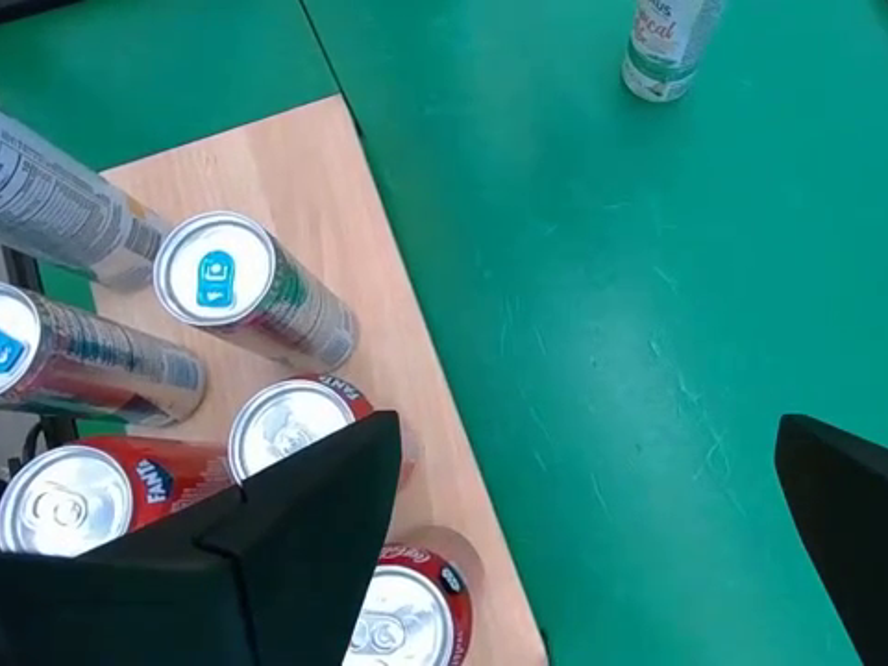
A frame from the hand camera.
> With pixel x increasing to the right, is the image centre's x minus the silver blue-tab can at column 34, row 357's x-coordinate positive or negative?
(A) negative
(B) positive
(B)
> If this camera image were flipped horizontally once, which side of the red cola can at column 309, row 406 would the silver blue-tab can at column 34, row 357 be on: left or right?
(A) right
(B) left
(A)
